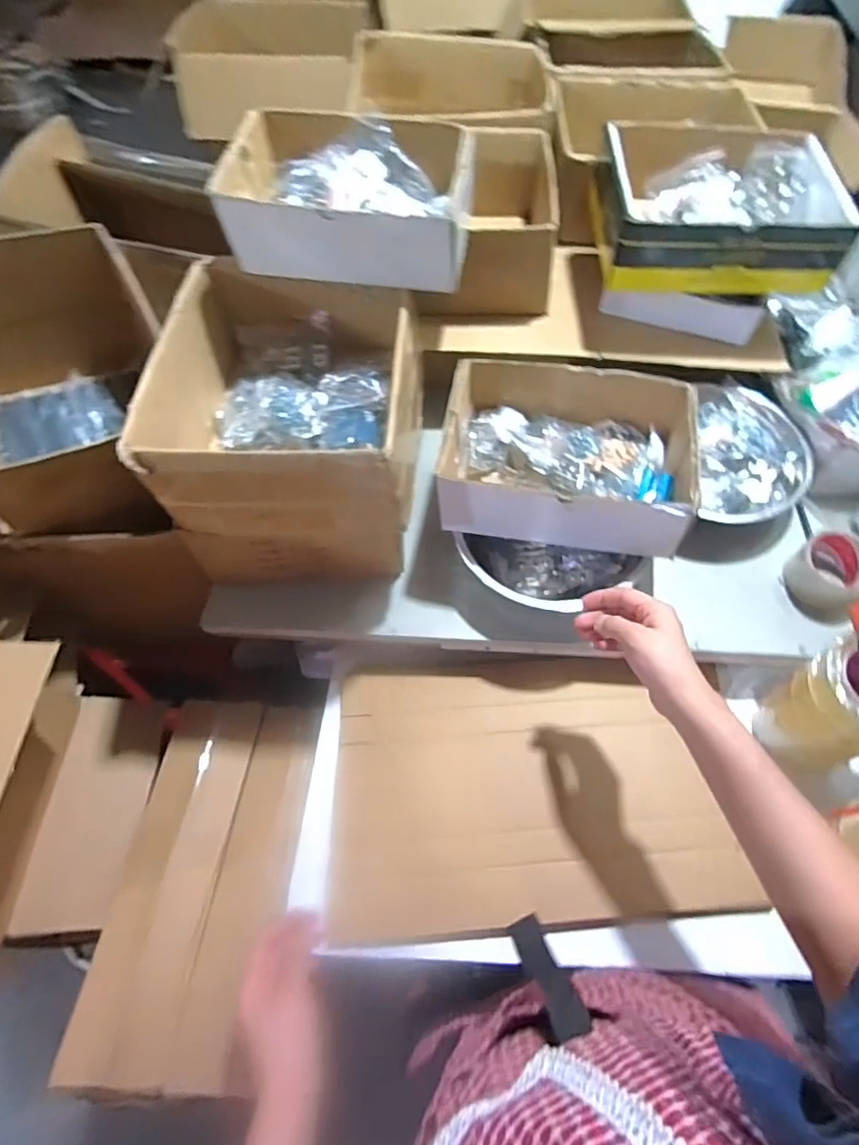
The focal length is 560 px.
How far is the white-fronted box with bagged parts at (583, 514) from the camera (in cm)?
69.6
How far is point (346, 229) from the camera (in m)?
0.61
